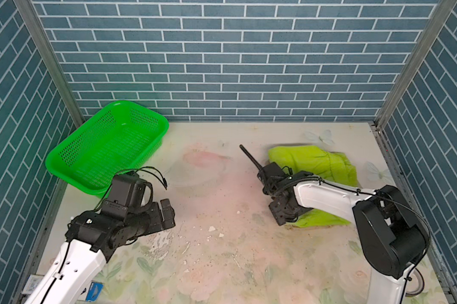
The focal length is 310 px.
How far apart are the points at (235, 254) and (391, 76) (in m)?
0.830
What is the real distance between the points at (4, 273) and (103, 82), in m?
0.670
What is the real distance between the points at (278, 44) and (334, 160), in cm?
41.8
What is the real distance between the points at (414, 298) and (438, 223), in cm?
26.6
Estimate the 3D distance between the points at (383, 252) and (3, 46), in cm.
100.6
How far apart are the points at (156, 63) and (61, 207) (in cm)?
57.0
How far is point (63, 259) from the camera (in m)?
0.481
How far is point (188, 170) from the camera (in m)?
1.110
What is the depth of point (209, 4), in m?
0.923
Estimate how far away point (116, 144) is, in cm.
118.0
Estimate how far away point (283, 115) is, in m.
1.272
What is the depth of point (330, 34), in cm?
99.6
